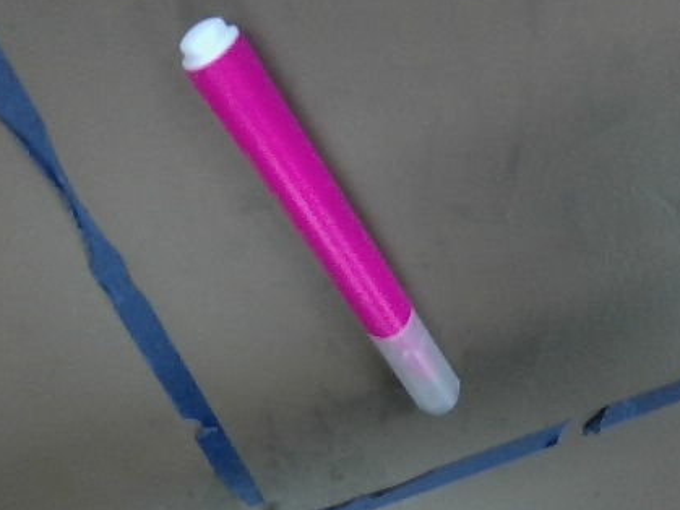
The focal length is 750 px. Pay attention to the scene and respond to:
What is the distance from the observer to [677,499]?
29.3 centimetres

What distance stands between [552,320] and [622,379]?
0.04 m

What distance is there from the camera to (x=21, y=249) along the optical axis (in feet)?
0.65

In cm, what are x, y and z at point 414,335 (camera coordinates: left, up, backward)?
(-2.2, -2.4, -21.9)

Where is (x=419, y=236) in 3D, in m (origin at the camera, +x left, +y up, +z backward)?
(-0.023, 0.005, -0.217)

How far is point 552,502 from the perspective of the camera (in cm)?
28.3

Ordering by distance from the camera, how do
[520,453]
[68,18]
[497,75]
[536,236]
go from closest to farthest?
[68,18] < [497,75] < [536,236] < [520,453]

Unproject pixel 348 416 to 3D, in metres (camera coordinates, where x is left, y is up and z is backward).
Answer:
(-0.003, -0.053, -0.246)

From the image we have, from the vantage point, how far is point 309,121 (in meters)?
0.20

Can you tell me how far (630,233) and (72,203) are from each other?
0.525ft

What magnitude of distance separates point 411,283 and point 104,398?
10.0 cm

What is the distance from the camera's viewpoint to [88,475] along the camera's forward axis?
240 millimetres

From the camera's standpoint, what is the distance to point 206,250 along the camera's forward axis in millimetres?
208

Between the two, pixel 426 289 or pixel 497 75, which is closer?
pixel 497 75

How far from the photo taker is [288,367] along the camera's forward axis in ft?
0.76

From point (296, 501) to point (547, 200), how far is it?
0.440 ft

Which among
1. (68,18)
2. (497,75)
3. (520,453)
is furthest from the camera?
(520,453)

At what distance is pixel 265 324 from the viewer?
0.732 ft

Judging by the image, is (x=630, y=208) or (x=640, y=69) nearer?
(x=640, y=69)

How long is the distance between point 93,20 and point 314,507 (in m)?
0.18

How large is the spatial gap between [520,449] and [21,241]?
0.588 ft

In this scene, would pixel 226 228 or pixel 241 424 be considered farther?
pixel 241 424

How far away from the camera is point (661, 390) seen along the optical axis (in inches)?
10.32
